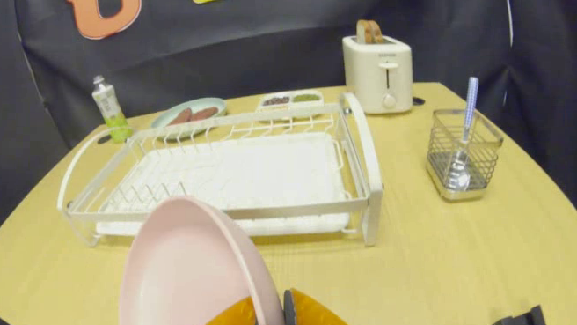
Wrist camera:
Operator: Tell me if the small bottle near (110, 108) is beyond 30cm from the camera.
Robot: yes
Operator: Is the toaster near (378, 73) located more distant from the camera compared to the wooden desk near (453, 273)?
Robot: yes
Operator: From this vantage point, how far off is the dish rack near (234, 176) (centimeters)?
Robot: 45.0cm
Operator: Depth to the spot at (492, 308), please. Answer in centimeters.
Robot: 20.0cm
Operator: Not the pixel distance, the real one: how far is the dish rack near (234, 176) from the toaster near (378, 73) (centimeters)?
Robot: 37.7cm
